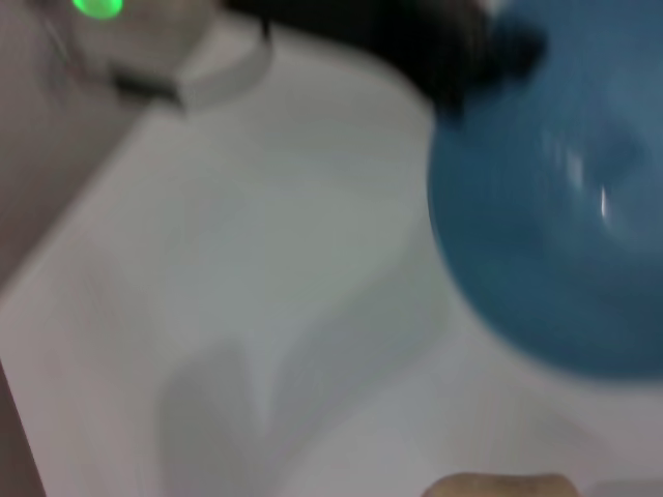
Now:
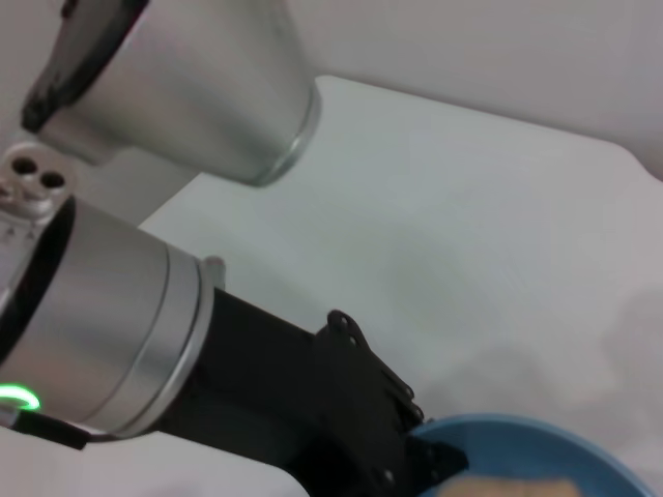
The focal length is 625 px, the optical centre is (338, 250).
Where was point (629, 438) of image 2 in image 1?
out of view
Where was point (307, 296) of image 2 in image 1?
[375, 130]
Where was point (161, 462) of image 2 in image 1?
[245, 303]
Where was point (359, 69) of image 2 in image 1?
out of view
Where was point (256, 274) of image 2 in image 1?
[319, 116]
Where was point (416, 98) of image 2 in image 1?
out of view
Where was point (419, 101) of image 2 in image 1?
out of view
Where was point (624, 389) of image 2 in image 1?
out of view
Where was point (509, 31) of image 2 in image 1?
out of view
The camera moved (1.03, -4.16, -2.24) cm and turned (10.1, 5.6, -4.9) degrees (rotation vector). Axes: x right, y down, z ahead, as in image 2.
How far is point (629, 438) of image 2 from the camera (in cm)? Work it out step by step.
Same point in image 1: out of view, so can't triangulate
Estimated depth ≈ 31.8 cm
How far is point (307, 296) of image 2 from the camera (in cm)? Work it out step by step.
Same point in image 1: (375, 130)
Lens distortion: small
Corrected for the turn = (375, 130) rotated by (-10.1, -5.6, 4.9) degrees = (319, 243)
Disparity in y = 243 − 296 = -53 px
Pixels from centre = 243 − 250 = -7 px
Depth = (focal length × move down − pixels from centre × move ahead) / disparity = (625 × (-4.16) − (-7) × (-2.24)) / (-53) = (-2600 − 15.68) / (-53) = -2615.68 / (-53) = 49.4 cm
